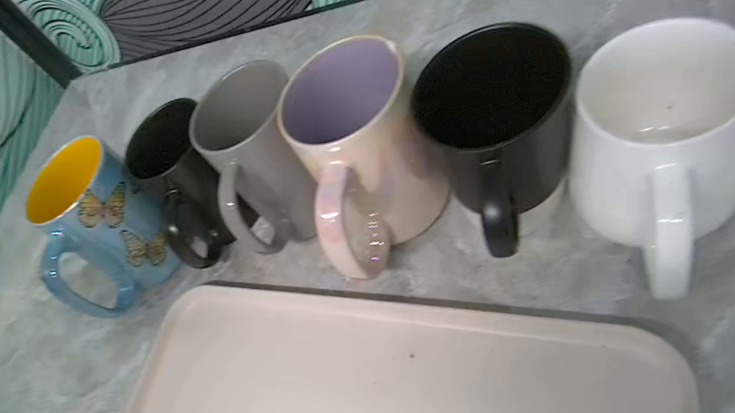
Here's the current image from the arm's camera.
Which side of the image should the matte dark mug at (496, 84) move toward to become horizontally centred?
Left
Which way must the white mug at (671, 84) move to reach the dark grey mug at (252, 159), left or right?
Left
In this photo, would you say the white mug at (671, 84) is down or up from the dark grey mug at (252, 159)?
Up
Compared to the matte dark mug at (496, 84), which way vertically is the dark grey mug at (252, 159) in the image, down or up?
Down
